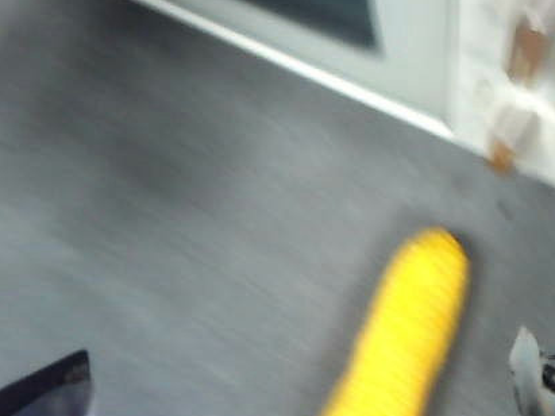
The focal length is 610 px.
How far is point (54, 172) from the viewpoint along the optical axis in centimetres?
36.9

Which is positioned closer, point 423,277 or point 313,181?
point 423,277

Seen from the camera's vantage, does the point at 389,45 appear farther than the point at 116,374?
No

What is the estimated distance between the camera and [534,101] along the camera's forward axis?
0.209 metres

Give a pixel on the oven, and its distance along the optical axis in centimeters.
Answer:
(516, 10), 15.8 centimeters

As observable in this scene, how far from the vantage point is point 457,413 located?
0.909 ft

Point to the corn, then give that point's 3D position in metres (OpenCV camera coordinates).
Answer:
(388,376), at (0.050, 0.077, 0.271)

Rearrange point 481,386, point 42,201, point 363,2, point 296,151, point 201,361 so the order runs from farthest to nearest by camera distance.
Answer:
point 42,201
point 296,151
point 201,361
point 481,386
point 363,2

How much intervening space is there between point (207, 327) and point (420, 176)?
137mm

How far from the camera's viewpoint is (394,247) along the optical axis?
307 mm

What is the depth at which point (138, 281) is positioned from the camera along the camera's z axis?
335 millimetres

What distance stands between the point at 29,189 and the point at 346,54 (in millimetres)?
209

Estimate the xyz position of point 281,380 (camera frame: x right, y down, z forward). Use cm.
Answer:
(0.2, 8.6, 30.1)

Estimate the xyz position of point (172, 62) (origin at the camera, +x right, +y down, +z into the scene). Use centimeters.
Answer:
(-6.2, -8.6, 37.4)

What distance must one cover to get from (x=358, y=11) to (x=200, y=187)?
0.484 feet

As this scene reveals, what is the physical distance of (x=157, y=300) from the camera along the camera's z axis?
32.9 centimetres

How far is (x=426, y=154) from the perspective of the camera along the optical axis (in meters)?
0.319

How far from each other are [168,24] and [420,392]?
0.260 m

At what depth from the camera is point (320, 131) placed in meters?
0.337
